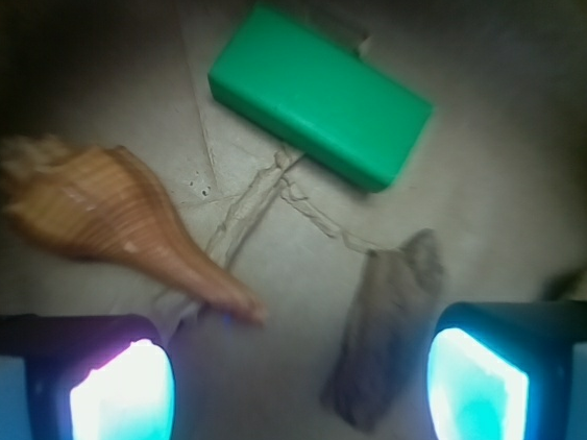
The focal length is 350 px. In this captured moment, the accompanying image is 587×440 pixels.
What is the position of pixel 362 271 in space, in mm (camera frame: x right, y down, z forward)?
(22, 16, 110)

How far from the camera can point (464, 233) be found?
115 mm

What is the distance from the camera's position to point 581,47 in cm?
9.7

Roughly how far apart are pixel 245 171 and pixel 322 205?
26mm

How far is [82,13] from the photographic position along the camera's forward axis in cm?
9.9

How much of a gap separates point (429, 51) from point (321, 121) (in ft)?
0.169

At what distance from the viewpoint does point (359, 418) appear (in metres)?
0.103

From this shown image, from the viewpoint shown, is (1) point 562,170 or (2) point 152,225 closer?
(2) point 152,225

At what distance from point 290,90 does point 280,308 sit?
0.211 ft

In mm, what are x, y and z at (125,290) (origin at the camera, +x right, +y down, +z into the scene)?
(-48, 20, 96)

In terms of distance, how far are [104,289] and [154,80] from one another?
0.212ft

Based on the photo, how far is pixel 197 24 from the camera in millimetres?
105

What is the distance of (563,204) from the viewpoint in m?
0.121

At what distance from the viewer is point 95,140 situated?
0.326 ft

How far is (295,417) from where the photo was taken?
10.5cm

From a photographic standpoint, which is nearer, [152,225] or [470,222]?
[152,225]

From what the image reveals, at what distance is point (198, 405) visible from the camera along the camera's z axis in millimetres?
101

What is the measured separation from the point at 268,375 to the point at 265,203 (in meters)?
0.053

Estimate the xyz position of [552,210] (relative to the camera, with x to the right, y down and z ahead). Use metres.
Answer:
(0.093, -0.003, 0.120)

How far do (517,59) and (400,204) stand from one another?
0.201ft
